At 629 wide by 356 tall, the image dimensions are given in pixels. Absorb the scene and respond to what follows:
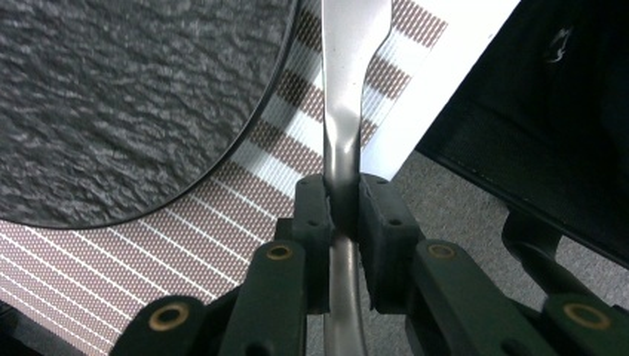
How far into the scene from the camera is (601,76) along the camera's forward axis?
0.206 meters

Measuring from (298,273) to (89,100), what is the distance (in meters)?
0.126

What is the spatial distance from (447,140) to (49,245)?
0.281m

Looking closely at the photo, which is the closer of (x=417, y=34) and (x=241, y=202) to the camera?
(x=417, y=34)

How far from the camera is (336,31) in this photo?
89 mm

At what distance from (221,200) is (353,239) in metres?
0.073

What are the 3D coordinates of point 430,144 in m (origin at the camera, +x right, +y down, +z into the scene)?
(0.102, -0.030, 0.283)

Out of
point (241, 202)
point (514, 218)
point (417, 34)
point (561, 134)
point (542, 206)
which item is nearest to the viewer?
point (417, 34)

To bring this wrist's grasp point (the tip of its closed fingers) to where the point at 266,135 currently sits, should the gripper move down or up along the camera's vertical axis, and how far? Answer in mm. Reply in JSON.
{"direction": "up", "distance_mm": 25}

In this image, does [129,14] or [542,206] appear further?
[542,206]

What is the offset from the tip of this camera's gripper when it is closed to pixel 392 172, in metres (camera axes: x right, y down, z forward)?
(0.023, -0.010, 0.020)

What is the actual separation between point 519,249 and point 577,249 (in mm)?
574

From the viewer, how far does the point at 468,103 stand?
0.844 feet

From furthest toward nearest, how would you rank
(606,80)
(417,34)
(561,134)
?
(561,134) → (606,80) → (417,34)

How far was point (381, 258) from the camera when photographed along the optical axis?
2.92 inches

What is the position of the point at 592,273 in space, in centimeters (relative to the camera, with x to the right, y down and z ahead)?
(66.3, 22.7, 76.2)

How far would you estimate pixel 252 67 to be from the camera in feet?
0.367

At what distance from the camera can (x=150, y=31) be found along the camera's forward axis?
123mm

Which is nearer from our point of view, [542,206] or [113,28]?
[113,28]

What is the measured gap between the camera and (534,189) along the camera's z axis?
0.896ft

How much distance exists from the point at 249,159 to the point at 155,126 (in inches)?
1.55

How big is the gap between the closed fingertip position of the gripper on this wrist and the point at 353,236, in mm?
21

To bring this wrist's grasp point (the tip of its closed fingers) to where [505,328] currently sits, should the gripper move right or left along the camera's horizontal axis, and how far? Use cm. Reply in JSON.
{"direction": "right", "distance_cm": 2.0}

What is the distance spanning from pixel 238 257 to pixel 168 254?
34 mm

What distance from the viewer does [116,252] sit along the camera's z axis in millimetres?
156

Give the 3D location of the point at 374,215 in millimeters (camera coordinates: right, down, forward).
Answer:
(15, 9, 78)

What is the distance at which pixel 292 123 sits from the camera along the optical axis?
134mm
